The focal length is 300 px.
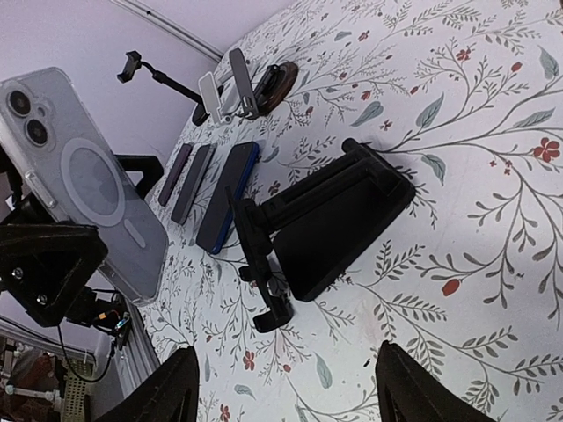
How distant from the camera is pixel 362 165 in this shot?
0.615 feet

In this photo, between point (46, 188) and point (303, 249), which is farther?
point (303, 249)

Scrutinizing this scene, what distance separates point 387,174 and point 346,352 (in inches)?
4.52

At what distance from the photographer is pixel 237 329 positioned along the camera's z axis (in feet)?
0.86

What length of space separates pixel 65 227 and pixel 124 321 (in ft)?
1.72

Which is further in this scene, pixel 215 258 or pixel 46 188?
pixel 215 258

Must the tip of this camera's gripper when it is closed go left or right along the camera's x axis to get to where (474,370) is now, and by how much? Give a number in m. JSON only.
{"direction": "right", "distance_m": 0.092}

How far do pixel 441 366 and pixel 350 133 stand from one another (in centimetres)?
19.4

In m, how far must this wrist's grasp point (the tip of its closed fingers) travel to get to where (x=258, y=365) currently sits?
0.15

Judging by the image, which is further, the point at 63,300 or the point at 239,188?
the point at 239,188

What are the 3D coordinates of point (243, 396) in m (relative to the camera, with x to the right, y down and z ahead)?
(-0.034, 0.160, 0.222)

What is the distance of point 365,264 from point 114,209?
161 mm

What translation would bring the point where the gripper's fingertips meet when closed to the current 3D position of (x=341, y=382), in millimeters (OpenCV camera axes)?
(35, 56, 70)

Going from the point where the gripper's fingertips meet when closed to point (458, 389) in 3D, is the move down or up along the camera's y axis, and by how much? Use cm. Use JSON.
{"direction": "down", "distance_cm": 3.7}

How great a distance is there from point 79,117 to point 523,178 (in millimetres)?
258

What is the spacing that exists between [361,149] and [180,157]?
1.731 ft

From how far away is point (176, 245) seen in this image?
0.47 metres

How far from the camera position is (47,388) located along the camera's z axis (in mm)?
782

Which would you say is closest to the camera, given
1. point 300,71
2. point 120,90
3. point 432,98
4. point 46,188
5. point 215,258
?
point 46,188

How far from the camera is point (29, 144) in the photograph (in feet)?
0.34

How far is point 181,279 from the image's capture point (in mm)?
406

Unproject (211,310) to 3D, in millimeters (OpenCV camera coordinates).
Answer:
(-78, 111, 311)

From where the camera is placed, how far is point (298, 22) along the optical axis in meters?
0.46

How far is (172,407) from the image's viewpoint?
67 mm

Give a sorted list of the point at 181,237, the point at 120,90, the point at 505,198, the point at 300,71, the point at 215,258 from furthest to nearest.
1. the point at 120,90
2. the point at 181,237
3. the point at 300,71
4. the point at 215,258
5. the point at 505,198

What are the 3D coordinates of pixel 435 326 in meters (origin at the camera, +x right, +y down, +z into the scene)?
(0.081, 0.062, 0.137)

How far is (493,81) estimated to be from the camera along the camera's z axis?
0.507ft
